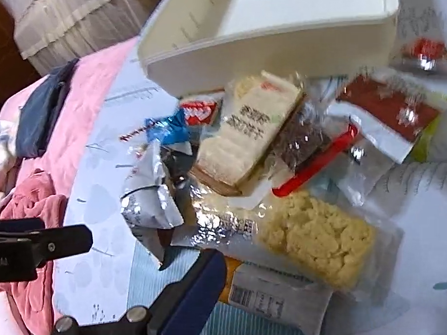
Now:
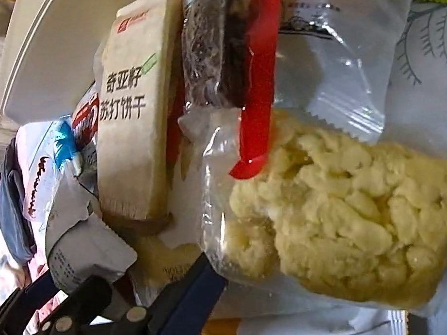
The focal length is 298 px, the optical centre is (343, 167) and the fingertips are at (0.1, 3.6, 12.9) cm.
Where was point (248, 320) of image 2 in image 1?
[249, 264]
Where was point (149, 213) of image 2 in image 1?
[233, 183]
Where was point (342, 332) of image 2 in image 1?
[299, 287]
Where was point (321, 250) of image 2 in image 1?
[307, 241]
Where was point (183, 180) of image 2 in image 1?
[257, 182]
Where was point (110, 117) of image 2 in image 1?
[236, 127]
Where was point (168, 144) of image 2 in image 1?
[259, 162]
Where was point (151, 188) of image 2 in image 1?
[242, 174]
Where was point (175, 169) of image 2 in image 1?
[255, 175]
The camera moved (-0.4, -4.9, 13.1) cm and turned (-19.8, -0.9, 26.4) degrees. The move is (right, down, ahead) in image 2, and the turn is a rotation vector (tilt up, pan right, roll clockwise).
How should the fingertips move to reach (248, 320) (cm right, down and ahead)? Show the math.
Same point in image 1: (249, 264)
Lens distortion: large, but it has little effect on this depth
With the camera's turn undone = (249, 264) rotated by (19.8, 0.9, -26.4) degrees = (287, 189)
Shift in y = 189 - 320 = -131 px
Pixels from centre = 189 - 167 = 22 px
Depth = (focal length * move down - pixels from centre * move ahead) / shift = (298 * (-4.9) - 22 * 13.1) / (-131) = (-1460.2 - 288.2) / (-131) = -1748.4 / (-131) = 13.3 cm
Right of the camera ~ -4.9 cm
Down from the camera ~ 7.8 cm
Offset = (right, down, depth) - fingertips = (-4.9, 7.8, 13.3) - (0.1, 3.6, 12.9) = (-5.0, 4.2, 0.4) cm
Would closing now pinch that exact spot? no
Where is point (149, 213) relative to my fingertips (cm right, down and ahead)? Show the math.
Same point in image 1: (233, 183)
Lens distortion: too large to triangulate
Depth ~ 11.4 cm
Right of the camera ~ -8.9 cm
Down from the camera ~ 2.1 cm
Offset = (right, down, depth) - fingertips = (-8.9, 2.1, 11.4) - (0.1, 3.6, 12.9) = (-9.0, -1.5, -1.5) cm
Would closing now pinch that exact spot? no
